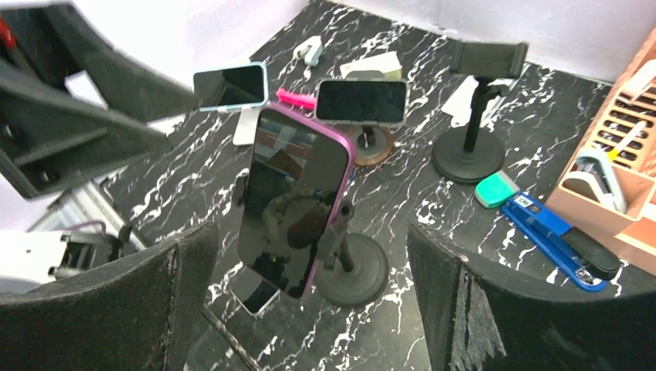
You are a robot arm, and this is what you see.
Shifting the black phone stand at pixel (468, 148) onto where the pink-edged phone at pixel (304, 154) is means going, along the camera's axes, 23.6 centimetres left, 4.2 centimetres down and 31.6 centimetres back.
The photo shows the blue stapler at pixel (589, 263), relative to the pink-edged phone, on the right.
the pink-edged phone is the destination; in depth from the camera, the blue stapler goes closer
In image terms, the vertical direction the blue stapler must move to reach the pink-edged phone is up.
